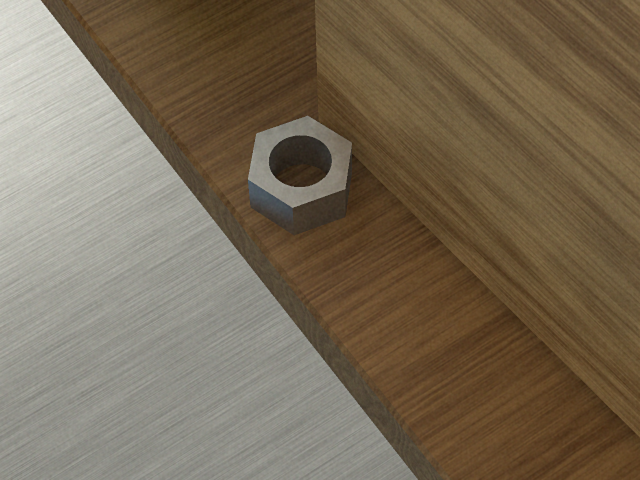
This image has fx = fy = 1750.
farther of point (437,155) and point (110,16):
point (110,16)
greater camera distance (point (321,474), the nut located at (298,150)):
point (321,474)
point (187,183) depth value:
29in
the nut located at (298,150) to point (437,155) straight line:
3in
point (397,265) observed depth:
27in
point (627,188) depth estimate:
21in
depth at point (375,54):
25in
